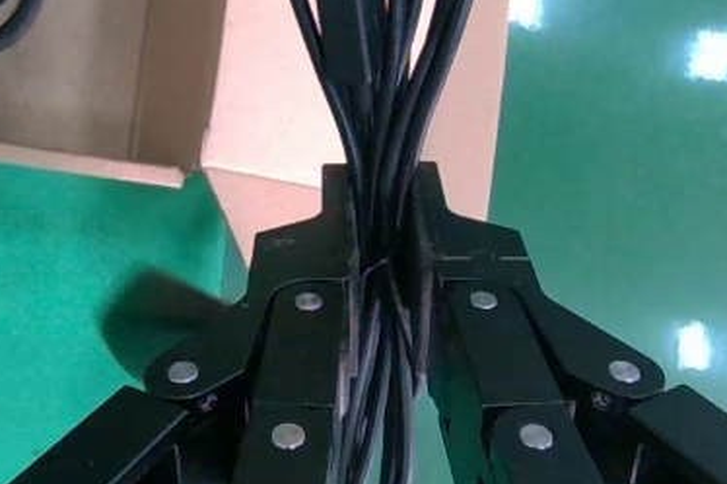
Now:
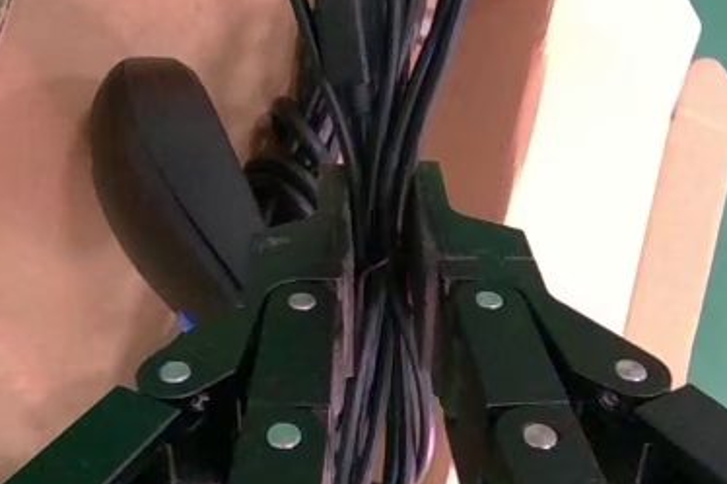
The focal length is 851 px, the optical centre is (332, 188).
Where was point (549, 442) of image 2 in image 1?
on the gripper
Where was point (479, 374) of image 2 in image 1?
on the gripper
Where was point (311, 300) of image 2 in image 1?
on the gripper
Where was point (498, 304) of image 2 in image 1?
on the gripper
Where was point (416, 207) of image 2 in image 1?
on the gripper
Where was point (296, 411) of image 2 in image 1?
on the gripper
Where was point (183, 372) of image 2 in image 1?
on the gripper
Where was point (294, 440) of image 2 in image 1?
on the gripper
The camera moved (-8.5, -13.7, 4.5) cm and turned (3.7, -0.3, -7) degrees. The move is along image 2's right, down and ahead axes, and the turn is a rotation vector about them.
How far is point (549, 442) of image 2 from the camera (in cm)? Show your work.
In image 1: it moves with the camera, so can't triangulate
Estimated depth: about 8.6 cm
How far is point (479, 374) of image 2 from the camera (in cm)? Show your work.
In image 1: it moves with the camera, so can't triangulate
Estimated depth: about 9.7 cm
